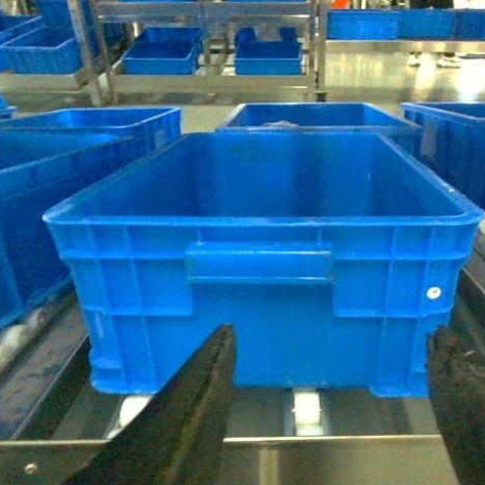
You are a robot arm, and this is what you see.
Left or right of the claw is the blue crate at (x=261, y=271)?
left
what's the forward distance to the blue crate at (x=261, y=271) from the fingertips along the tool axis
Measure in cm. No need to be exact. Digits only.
16
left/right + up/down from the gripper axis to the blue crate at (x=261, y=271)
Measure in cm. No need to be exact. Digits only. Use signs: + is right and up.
(-3, -8)
